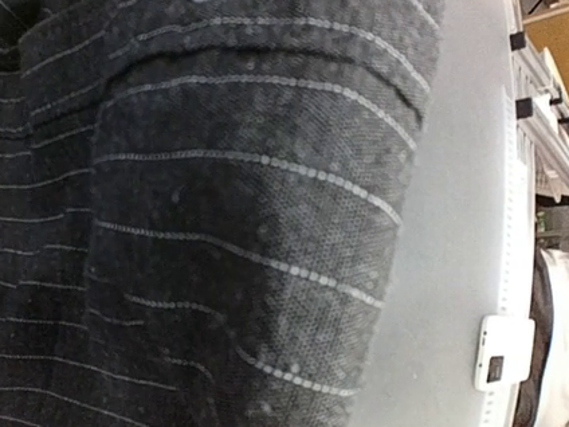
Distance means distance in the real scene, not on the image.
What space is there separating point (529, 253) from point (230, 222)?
0.587 meters

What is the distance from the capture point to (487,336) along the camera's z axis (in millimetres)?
431

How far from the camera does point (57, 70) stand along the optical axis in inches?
5.59

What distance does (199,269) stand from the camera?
8.3 cm

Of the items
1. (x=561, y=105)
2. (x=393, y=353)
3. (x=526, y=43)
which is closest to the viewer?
(x=393, y=353)

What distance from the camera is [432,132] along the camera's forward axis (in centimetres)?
39.0

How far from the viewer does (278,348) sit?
73mm

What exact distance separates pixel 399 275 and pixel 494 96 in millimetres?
304

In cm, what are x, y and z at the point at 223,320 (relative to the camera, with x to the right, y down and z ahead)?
(-1.1, 1.9, 7.7)

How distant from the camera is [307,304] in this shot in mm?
75

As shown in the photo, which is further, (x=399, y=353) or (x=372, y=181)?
(x=399, y=353)

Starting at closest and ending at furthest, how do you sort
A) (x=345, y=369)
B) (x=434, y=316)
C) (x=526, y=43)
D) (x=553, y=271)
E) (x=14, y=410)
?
1. (x=345, y=369)
2. (x=14, y=410)
3. (x=434, y=316)
4. (x=526, y=43)
5. (x=553, y=271)

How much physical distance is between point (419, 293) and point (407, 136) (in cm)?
29.7

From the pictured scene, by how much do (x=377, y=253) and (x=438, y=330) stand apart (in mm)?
335

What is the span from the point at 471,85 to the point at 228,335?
18.50 inches

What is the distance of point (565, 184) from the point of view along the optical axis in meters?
0.731

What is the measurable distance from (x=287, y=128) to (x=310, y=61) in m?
0.014

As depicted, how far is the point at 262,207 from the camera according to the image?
0.255ft

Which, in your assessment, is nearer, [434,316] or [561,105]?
[434,316]

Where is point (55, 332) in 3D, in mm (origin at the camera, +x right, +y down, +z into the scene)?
(-77, 41, 136)

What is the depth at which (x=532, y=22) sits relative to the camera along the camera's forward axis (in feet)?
7.545

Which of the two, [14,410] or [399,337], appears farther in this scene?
[399,337]

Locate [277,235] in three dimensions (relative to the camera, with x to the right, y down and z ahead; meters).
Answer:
(-0.001, 0.004, 0.076)
